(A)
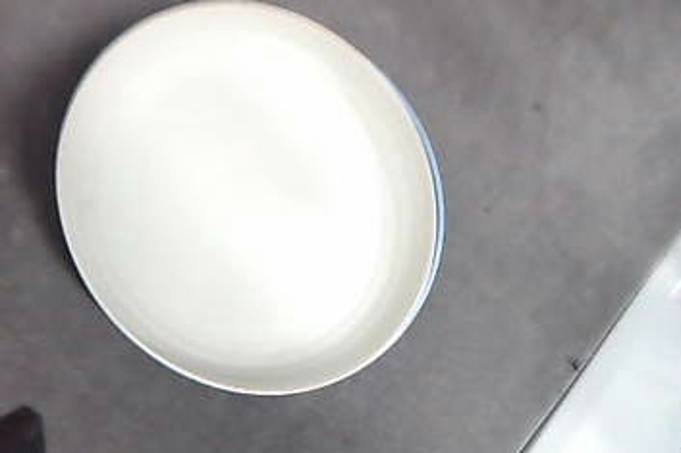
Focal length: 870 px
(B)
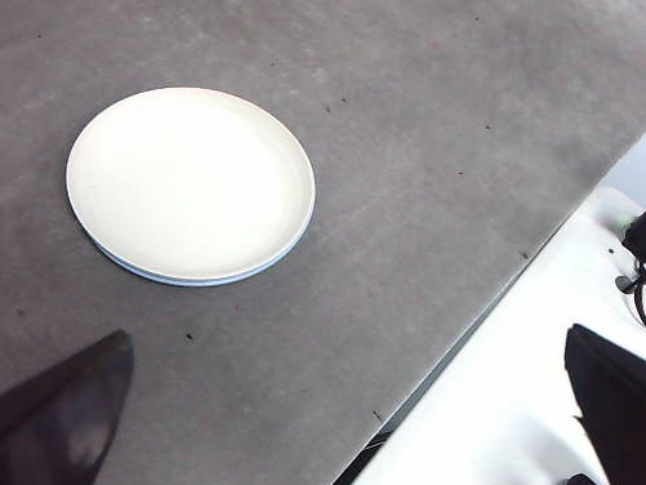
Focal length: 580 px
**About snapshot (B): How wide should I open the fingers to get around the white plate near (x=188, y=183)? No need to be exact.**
That'd be about 8 inches.

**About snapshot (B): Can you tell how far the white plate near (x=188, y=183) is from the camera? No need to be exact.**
Maybe 21 inches.

